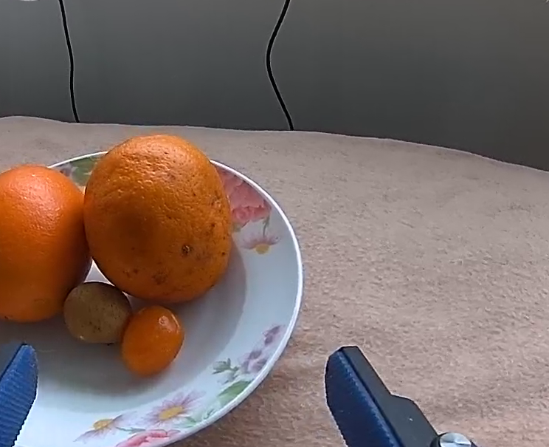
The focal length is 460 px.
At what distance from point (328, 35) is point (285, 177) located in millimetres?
191

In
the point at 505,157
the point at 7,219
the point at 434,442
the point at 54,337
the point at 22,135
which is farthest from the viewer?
the point at 505,157

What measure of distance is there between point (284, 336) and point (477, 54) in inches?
14.45

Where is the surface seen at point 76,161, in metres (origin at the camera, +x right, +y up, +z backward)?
(-0.115, 0.037, -0.248)

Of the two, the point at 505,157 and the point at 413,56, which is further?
the point at 505,157

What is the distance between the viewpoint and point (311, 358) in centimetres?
19.5

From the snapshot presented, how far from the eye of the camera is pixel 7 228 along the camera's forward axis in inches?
6.30

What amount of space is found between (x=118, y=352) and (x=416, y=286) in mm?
150

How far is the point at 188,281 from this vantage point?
18.3 centimetres

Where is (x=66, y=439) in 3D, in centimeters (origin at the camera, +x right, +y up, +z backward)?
(-6.9, -7.6, -13.3)

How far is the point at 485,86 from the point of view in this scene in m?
0.414

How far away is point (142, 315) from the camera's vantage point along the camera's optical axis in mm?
179

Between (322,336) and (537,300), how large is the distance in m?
0.129

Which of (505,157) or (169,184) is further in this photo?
(505,157)

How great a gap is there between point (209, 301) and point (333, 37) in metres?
0.305

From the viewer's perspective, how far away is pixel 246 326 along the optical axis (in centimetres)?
18.3

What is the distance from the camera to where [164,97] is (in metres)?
0.465

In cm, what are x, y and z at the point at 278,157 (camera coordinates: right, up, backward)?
(0.3, 4.5, -30.8)

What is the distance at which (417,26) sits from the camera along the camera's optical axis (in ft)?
1.273

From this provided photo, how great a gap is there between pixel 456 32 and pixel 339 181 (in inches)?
8.95

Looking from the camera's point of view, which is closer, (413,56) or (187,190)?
(187,190)

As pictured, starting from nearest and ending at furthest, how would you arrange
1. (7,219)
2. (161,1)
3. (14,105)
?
(7,219), (161,1), (14,105)

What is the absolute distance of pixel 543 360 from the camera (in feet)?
0.638
